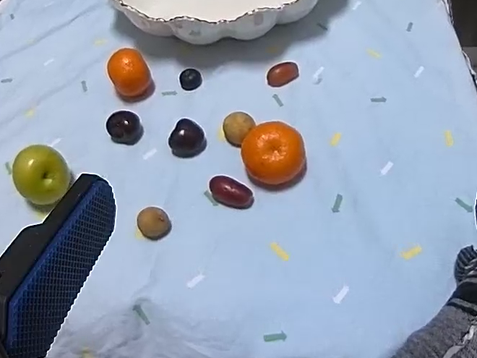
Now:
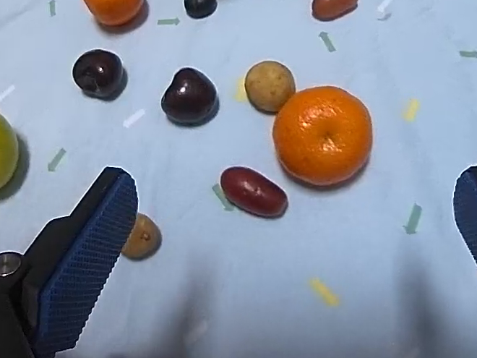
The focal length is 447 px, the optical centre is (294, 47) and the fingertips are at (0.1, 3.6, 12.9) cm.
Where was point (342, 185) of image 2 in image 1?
[289, 184]
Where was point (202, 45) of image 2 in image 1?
[193, 107]
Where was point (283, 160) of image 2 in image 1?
[249, 171]
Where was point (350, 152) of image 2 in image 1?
[289, 159]
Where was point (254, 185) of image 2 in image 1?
[231, 186]
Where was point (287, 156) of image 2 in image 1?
[250, 166]
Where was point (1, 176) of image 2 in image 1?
[60, 190]
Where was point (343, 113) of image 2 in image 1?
[283, 135]
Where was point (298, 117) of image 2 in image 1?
[255, 139]
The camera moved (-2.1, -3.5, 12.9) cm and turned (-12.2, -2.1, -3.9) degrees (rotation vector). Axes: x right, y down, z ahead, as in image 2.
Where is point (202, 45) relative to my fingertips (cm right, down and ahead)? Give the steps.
Same point in image 1: (193, 107)
Lens distortion: too large to triangulate
Depth ≈ 27.0 cm
Right of the camera = (x - centre x) · depth / focal length = (202 - 294) · 27.0 / 447 = -5.6 cm
Down from the camera = (y - centre y) · depth / focal length = (45 - 47) · 27.0 / 447 = -0.1 cm
Offset = (right, down, depth) - fingertips = (-5.6, -0.1, 27.0) - (0.1, 3.6, 12.9) = (-5.7, -3.7, 14.1) cm
Between the fingers? no
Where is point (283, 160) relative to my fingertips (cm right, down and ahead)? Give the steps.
Same point in image 1: (249, 171)
Lens distortion: small
With the camera's turn undone = (249, 171) rotated by (12.2, 2.1, 3.9) degrees = (262, 70)
Parallax in y = 70 - 160 = -90 px
Pixels from centre = 70 - 47 = 23 px
Depth = (focal length · move down - pixels from centre · move ahead) / parallax = (447 · (-3.5) - 23 · 12.9) / (-90) = (-1564.5 - 296.7) / (-90) = -1861.2 / (-90) = 20.7 cm
Right of the camera ≈ -0.5 cm
Down from the camera ≈ 5.4 cm
Offset = (right, down, depth) - fingertips = (-0.5, 5.4, 20.7) - (0.1, 3.6, 12.9) = (-0.6, 1.8, 7.8) cm
Between the fingers? no
